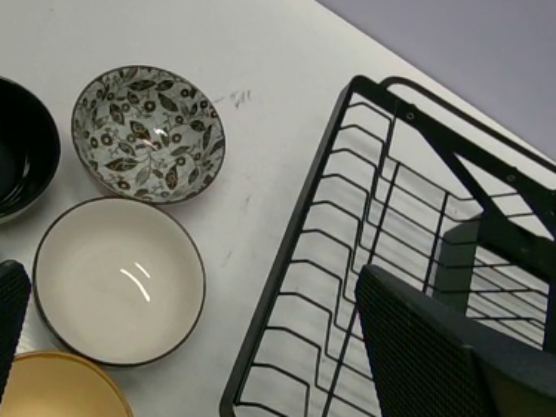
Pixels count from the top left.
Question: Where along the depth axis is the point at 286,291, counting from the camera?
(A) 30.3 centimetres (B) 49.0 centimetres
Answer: B

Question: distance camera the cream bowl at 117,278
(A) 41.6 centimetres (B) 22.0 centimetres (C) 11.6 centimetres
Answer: A

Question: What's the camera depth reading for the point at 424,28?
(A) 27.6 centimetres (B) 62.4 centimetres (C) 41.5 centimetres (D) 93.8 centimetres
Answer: B

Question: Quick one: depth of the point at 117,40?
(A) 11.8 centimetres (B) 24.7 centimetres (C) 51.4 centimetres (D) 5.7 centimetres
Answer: C

